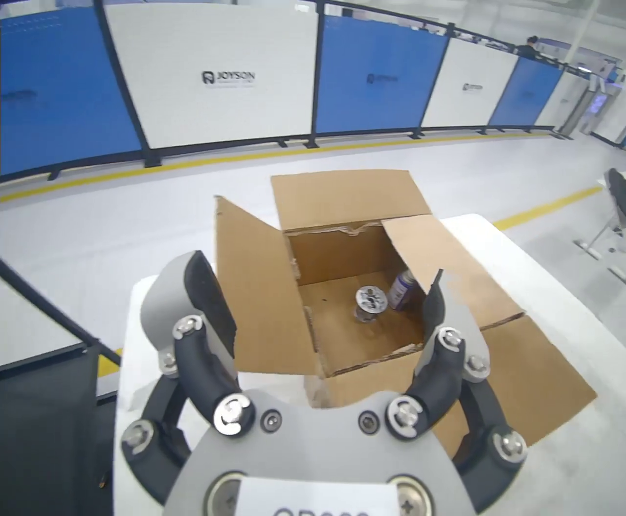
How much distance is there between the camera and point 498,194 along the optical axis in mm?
2090

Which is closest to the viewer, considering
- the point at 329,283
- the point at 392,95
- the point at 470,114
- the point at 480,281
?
the point at 480,281

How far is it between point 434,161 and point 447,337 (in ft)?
9.23

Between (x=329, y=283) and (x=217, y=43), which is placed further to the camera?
(x=217, y=43)

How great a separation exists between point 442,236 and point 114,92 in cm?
234.1

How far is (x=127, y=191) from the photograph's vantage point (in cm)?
173.4

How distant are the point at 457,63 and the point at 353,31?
1.29 meters

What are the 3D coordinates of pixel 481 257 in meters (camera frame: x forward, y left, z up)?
(0.618, -0.442, 0.001)

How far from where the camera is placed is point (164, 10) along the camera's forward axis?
1.36 metres

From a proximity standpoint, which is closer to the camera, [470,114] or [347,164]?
[347,164]

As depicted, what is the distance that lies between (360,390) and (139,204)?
1993 millimetres

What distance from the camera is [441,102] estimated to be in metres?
2.58

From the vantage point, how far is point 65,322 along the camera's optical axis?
1.573ft

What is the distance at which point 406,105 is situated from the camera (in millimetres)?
2458

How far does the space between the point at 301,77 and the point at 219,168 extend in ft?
3.45

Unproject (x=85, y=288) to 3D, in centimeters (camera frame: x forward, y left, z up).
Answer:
(114.0, 119.7, -15.3)

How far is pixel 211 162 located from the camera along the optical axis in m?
2.09

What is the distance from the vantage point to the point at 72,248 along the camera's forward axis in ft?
4.30

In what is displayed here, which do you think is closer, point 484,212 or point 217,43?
point 217,43

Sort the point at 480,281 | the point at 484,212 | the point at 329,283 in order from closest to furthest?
the point at 480,281 → the point at 329,283 → the point at 484,212

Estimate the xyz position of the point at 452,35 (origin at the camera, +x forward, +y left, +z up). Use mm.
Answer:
(2076, -1308, 2163)

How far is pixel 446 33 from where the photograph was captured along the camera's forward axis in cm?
205.1

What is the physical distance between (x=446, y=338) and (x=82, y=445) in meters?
0.73
